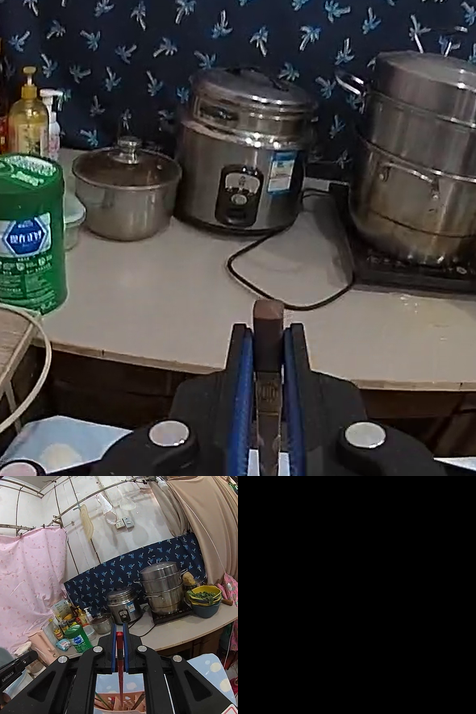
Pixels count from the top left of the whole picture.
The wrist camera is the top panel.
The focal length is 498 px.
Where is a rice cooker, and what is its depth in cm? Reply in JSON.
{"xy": [244, 160], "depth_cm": 81.4}
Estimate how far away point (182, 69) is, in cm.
103.8
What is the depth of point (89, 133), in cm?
111.7
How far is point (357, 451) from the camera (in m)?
0.073
